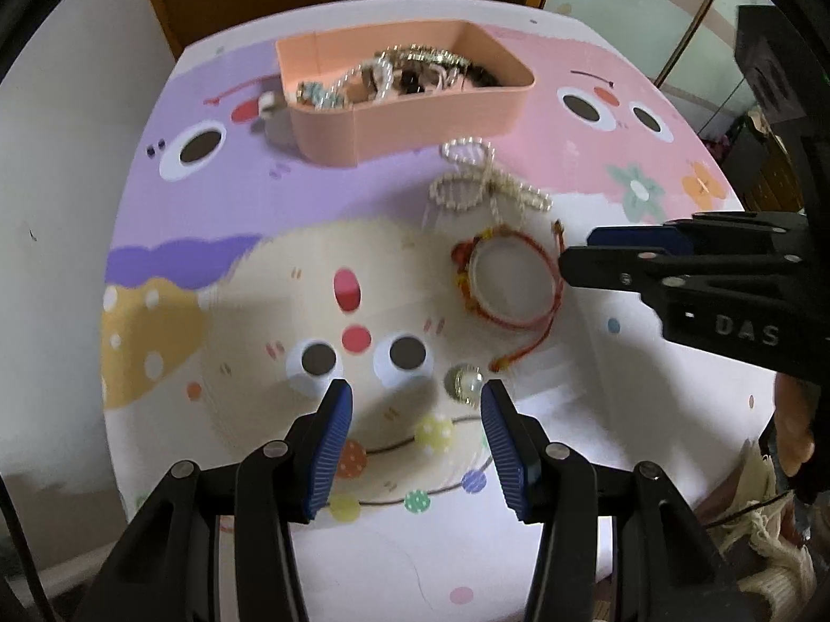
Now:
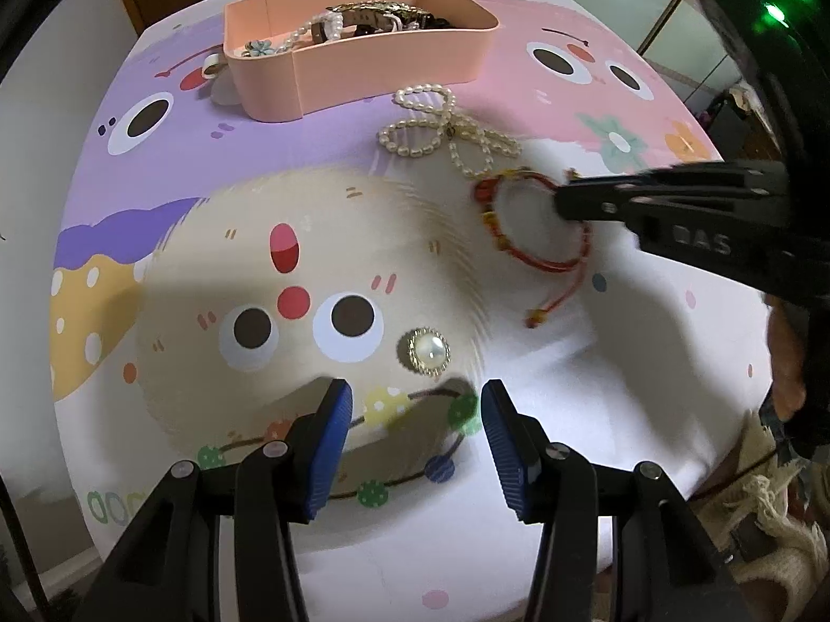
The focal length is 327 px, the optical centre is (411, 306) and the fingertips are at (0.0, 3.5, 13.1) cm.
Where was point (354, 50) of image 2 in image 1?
[408, 109]
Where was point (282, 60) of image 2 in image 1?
[344, 118]
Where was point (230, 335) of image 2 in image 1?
[298, 364]
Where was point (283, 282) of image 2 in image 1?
[347, 321]
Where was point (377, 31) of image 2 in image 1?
[425, 85]
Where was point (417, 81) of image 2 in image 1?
[461, 134]
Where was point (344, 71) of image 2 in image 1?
[398, 127]
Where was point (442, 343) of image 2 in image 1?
[481, 377]
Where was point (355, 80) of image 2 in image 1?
[407, 135]
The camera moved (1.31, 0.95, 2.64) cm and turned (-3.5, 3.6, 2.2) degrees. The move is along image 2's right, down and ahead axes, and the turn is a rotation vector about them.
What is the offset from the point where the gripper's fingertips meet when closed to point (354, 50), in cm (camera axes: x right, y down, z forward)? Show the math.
Same point in image 1: (408, 109)
Lens distortion: too large to triangulate
Depth by eye: about 12.9 cm
Right of the camera: about -3.0 cm
Down from the camera: about -13.3 cm
From the fingertips = (right, down, depth) - fingertips = (-3.0, -13.3, 12.9) - (0.0, 3.5, 13.1) = (-3.0, -16.8, -0.2) cm
Is that point where the fingertips would close? no
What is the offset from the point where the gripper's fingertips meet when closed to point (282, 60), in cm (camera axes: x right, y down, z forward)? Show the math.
Same point in image 1: (344, 118)
Lens distortion: too large to triangulate
Depth by eye: about 11.6 cm
Right of the camera: about -6.3 cm
Down from the camera: about -12.0 cm
From the fingertips = (right, down, depth) - fingertips = (-6.3, -12.0, 11.6) - (0.0, 3.5, 13.1) = (-6.3, -15.5, -1.5) cm
Is that point where the fingertips would close? no
